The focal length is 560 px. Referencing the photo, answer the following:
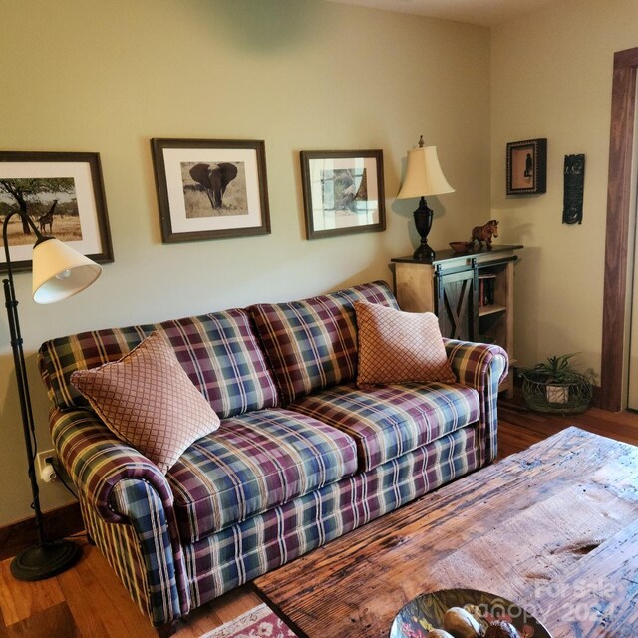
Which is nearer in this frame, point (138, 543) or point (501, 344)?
point (138, 543)

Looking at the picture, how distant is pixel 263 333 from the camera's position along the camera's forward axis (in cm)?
266

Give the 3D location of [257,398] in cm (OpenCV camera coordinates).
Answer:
(-27, 35, 248)

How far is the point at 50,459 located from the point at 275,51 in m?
2.21

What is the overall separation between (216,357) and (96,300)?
1.97 feet

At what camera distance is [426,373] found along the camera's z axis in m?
2.66

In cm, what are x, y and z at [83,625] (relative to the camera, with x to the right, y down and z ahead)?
(-81, 105, 191)

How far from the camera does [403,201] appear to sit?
346cm

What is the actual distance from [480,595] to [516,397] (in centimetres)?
266

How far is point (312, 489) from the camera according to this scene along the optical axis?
2059 mm

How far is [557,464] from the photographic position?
1835 millimetres

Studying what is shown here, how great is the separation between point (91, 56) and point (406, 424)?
203 centimetres

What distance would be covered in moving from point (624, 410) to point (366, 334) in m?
1.81

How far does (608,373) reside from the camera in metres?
3.35

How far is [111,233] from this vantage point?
248cm

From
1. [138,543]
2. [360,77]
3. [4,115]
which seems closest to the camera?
[138,543]

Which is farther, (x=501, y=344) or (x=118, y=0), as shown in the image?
(x=501, y=344)

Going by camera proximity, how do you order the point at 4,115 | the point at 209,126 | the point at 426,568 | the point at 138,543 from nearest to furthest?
1. the point at 426,568
2. the point at 138,543
3. the point at 4,115
4. the point at 209,126

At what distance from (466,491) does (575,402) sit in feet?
6.56

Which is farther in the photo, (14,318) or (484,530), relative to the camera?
(14,318)

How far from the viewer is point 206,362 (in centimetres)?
240

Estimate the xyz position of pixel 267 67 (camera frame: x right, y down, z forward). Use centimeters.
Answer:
(-26, -127, 281)

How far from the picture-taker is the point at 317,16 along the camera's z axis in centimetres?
294
